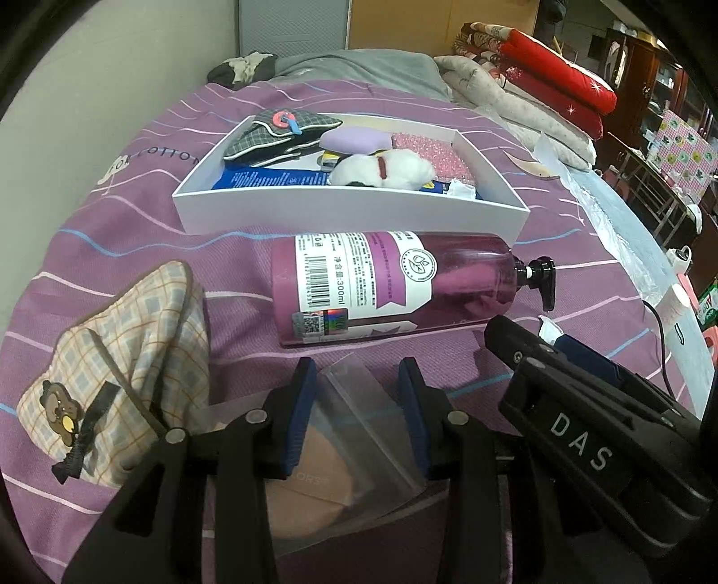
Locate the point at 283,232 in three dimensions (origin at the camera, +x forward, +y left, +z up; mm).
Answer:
(174, 47, 42)

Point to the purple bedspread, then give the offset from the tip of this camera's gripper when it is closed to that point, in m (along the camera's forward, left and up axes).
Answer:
[135,234], offset (0.017, 0.156, 0.079)

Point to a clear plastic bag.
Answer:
(363, 445)

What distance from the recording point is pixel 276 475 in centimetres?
6.1

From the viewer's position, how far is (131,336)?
0.081 meters

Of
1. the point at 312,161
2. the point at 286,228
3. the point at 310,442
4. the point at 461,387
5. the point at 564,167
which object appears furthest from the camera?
the point at 564,167

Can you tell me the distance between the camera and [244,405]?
0.332ft

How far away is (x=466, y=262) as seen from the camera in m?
0.132

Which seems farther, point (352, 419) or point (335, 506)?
point (352, 419)

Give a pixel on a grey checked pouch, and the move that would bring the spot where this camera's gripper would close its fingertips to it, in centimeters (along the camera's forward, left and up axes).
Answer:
(278,135), offset (10.3, 7.5, 19.6)

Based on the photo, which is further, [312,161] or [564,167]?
[564,167]

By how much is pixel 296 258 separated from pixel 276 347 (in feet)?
0.151

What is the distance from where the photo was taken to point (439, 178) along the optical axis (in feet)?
0.792

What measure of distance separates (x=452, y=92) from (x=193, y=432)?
99.8 cm

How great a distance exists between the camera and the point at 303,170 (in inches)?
9.56

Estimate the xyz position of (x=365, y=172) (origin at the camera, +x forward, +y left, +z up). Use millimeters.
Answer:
(187, -8, 91)

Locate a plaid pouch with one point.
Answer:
[121,369]

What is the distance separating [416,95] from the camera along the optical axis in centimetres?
41.1

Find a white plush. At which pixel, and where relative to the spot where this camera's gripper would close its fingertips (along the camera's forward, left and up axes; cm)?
[385, 169], offset (5.9, -2.4, 13.0)

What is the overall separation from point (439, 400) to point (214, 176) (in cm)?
25.0

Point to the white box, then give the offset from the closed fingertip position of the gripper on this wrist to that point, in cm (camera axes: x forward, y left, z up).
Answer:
(350, 216), offset (4.7, 0.2, 8.8)

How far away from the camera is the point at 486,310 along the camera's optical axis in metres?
0.140
